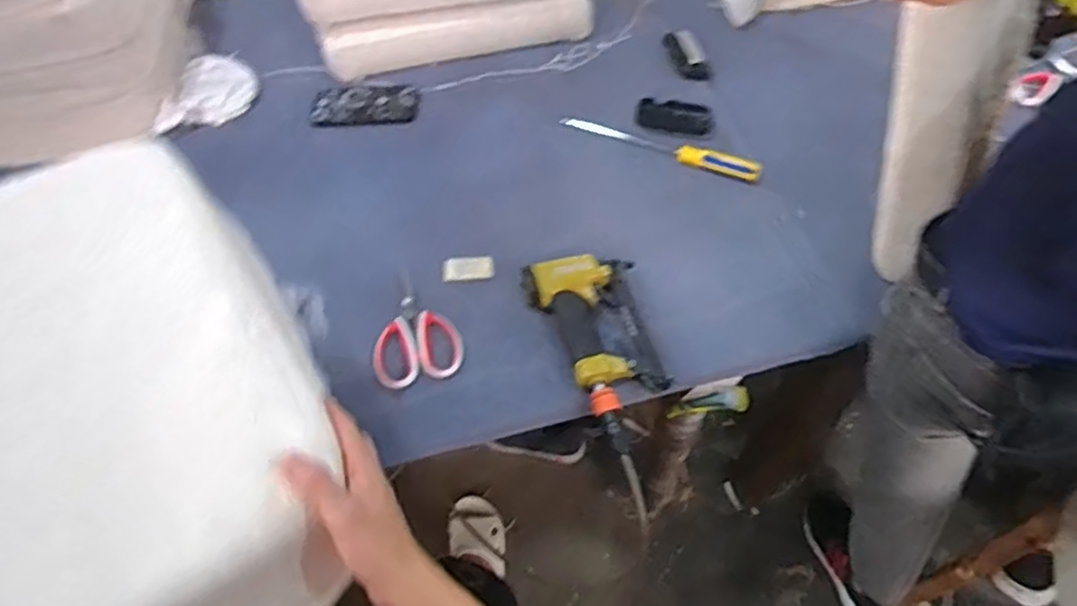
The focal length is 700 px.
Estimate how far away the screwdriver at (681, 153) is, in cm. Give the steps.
Opposite edges: (563, 119), (761, 175)
Actual size across the view ≈ 30.2 cm
Size in the image = √((761 − 563)² + (175 − 119)²) = 206 px
Depth = focal length × actual size ÷ size in the image = 700 × 30.2 ÷ 206 = 102.6 cm
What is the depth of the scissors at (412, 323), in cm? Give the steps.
Opposite edges: (401, 271), (401, 390)
Actual size across the view ≈ 14.5 cm
Size in the image = 390 − 271 = 119 px
Depth = focal length × actual size ÷ size in the image = 700 × 14.5 ÷ 119 = 85.3 cm
